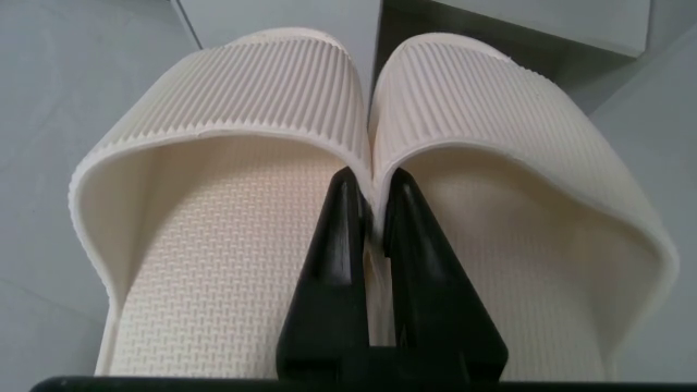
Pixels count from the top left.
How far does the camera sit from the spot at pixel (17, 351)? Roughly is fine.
Close to 65 cm.
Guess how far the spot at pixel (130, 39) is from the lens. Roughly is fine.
I'd say 86 cm.
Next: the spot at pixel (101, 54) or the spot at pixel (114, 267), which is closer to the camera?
The spot at pixel (114, 267) sits closer.
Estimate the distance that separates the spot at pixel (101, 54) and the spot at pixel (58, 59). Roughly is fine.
approx 10 cm
